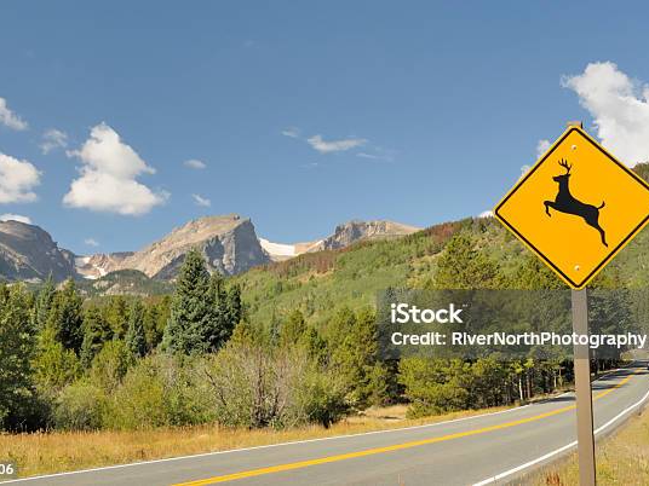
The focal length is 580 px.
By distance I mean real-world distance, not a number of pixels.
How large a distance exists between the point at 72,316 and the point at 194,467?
74114 mm

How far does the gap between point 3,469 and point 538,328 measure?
123 ft

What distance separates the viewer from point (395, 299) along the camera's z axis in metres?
60.6

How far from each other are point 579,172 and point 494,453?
10878 millimetres

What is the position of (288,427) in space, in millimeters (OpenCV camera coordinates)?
(-1336, 6895, 21566)

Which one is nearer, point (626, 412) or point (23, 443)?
point (23, 443)

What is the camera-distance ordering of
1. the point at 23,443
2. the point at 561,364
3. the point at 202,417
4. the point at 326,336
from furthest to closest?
the point at 326,336 → the point at 561,364 → the point at 202,417 → the point at 23,443

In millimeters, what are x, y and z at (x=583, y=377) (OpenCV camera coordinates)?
(1778, 929, 4027)

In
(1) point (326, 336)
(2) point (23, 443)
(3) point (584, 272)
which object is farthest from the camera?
(1) point (326, 336)

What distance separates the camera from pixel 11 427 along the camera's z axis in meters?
30.6

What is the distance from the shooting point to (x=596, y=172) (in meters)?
4.26

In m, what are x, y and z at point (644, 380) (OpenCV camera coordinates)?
(27.87, 11.97, 51.09)

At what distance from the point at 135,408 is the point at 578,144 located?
79.6ft

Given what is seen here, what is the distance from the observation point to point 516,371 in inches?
1466

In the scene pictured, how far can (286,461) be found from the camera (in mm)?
11593

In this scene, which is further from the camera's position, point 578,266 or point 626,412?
point 626,412

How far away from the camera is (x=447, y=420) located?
81.8 feet

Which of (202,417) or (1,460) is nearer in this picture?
(1,460)

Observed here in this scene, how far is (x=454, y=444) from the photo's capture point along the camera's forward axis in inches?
599

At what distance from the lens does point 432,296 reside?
3706 cm

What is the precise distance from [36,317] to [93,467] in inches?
2791

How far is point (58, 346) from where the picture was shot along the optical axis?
1862 inches

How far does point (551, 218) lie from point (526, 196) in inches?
9.7
